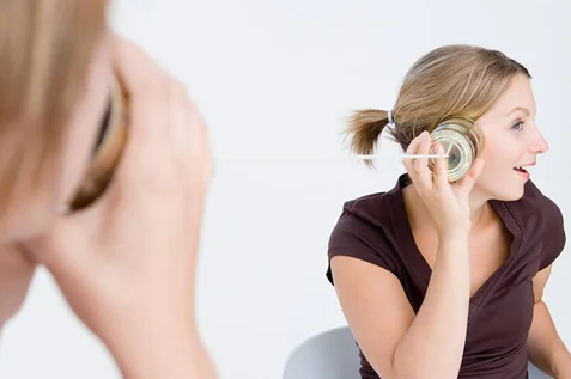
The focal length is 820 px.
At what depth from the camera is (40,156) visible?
1.26ft

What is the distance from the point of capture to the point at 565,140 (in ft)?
7.37

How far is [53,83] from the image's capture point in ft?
1.21

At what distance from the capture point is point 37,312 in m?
2.17

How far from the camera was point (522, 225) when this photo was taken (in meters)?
1.39

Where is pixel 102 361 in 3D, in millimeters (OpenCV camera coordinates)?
(-479, 451, 2135)

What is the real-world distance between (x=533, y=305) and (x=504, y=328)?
112 millimetres

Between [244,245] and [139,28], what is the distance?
2.10 ft

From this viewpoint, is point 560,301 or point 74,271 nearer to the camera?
point 74,271

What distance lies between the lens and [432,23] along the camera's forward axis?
2222mm

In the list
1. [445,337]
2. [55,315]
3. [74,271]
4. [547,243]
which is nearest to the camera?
[74,271]

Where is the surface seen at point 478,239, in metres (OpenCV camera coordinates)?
(0.32, 0.08, 1.38)

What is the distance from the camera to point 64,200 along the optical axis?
1.45ft

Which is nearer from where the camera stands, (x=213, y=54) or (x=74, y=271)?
(x=74, y=271)

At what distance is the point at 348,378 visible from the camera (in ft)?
4.64

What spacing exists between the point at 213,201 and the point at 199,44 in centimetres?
43

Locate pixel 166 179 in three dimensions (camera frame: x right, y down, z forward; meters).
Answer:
(-0.07, -0.01, 0.46)

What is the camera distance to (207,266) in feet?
7.26

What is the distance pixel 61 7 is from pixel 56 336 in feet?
6.32

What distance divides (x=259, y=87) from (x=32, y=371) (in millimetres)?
954

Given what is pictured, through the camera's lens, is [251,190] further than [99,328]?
Yes

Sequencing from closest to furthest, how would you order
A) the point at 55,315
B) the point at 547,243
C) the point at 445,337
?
the point at 445,337
the point at 547,243
the point at 55,315

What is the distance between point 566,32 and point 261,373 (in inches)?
47.6
